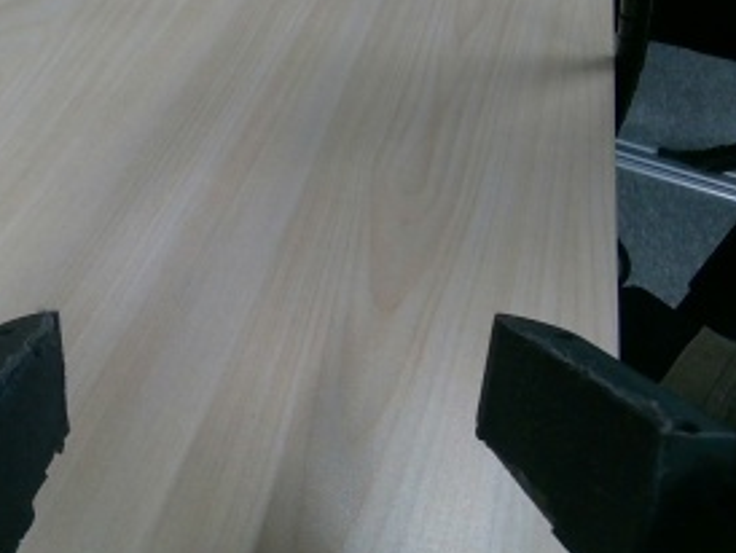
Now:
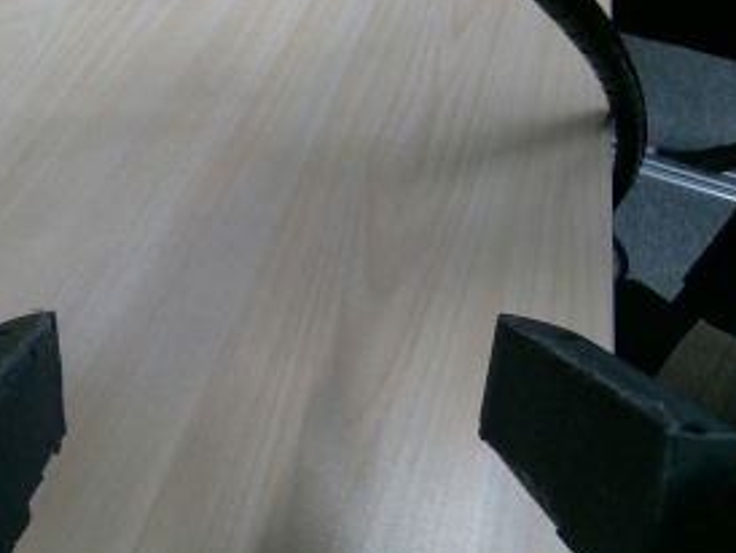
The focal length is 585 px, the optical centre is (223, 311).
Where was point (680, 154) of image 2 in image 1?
[682, 154]
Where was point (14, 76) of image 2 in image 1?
[16, 89]
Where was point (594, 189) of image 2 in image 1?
[599, 200]
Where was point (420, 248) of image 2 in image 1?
[424, 262]
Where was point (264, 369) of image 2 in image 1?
[268, 386]
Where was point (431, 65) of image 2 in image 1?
[433, 75]
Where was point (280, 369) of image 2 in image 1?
[285, 386]
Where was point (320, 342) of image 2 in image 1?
[325, 358]
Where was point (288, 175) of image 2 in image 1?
[291, 188]
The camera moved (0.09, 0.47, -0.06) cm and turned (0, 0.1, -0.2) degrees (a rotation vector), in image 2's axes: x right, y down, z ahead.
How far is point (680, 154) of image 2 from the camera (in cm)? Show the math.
In image 1: (682, 154)
Lens distortion: small
Corrected for the turn = (682, 154) rotated by (0, -0.1, 0.2) degrees = (681, 156)
Parallax in y = 156 − 154 = 2 px, too small to triangulate
Estimated depth ≈ 123.3 cm
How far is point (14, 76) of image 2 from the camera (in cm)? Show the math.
In image 1: (16, 89)
Lens distortion: small
Corrected for the turn = (16, 89) rotated by (0, -0.1, 0.2) degrees = (16, 88)
Parallax in y = 88 − 76 = 12 px
Pixels from centre = 88 − 311 = -223 px
Depth = (focal length × move down − pixels from centre × move ahead) ÷ parallax = (585 × 0.47 − (-223) × (-0.06)) ÷ 12 = (274.95 − 13.38) ÷ 12 = 261.57 ÷ 12 = 21.8 cm
